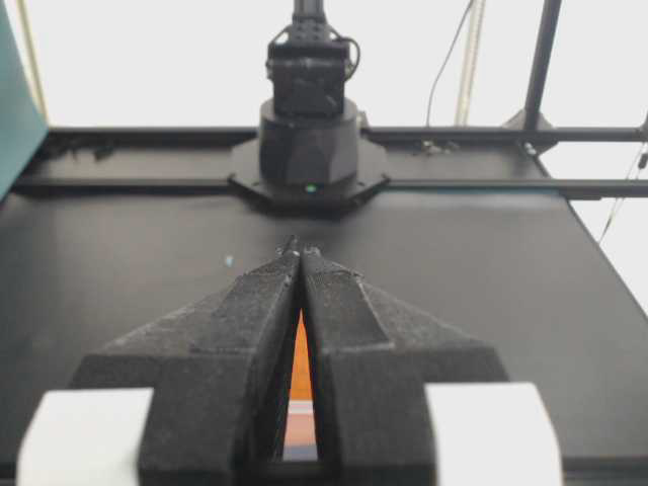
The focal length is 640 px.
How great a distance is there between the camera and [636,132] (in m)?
0.90

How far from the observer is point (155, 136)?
86.9 cm

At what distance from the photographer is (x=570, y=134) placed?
898mm

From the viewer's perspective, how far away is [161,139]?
0.87 m

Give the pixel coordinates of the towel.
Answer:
(301, 358)

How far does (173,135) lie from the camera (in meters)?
0.87
